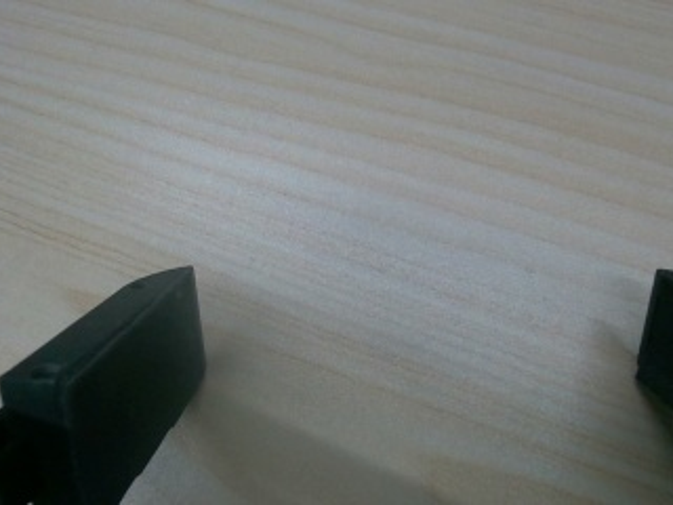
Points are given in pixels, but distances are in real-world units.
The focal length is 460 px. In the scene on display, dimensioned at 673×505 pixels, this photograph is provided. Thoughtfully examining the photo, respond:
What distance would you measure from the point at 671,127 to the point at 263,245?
119 mm

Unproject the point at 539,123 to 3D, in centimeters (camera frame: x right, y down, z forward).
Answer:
(5.8, -3.7, 12.6)

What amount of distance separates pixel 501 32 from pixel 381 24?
39mm

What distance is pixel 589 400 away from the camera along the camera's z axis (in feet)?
0.311

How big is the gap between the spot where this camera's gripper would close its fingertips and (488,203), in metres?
0.031

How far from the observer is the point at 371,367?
0.336ft

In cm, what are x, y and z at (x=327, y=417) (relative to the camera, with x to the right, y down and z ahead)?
(-0.2, 3.6, 9.9)

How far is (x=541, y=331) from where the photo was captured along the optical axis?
0.102 m

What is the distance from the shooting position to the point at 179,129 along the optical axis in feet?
0.442

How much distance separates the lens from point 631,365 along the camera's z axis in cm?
9.8

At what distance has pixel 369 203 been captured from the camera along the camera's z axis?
120 millimetres

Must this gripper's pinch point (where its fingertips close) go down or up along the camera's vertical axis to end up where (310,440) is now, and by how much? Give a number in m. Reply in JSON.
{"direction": "down", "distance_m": 0.031}

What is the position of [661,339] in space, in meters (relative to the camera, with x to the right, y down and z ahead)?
(0.060, 0.016, 0.079)

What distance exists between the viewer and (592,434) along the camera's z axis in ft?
0.302

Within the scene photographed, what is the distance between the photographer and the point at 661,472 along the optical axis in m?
0.087

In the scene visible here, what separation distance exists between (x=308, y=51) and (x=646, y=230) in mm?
112

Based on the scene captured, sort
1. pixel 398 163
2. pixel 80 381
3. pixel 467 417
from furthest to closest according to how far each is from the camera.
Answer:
pixel 398 163 → pixel 467 417 → pixel 80 381

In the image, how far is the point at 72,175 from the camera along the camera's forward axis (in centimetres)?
13.1

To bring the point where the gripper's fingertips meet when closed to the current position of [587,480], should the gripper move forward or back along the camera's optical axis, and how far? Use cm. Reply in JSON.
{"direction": "back", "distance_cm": 2.3}

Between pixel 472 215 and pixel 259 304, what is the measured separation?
0.058m

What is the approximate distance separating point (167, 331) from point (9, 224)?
77 mm

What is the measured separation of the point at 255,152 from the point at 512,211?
0.235ft

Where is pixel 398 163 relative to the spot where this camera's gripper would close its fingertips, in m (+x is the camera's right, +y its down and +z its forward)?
(-0.002, -0.033, 0.013)

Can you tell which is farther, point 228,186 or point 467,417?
point 228,186

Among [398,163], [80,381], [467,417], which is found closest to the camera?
[80,381]

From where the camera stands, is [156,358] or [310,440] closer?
[156,358]

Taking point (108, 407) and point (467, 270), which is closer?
point (108, 407)
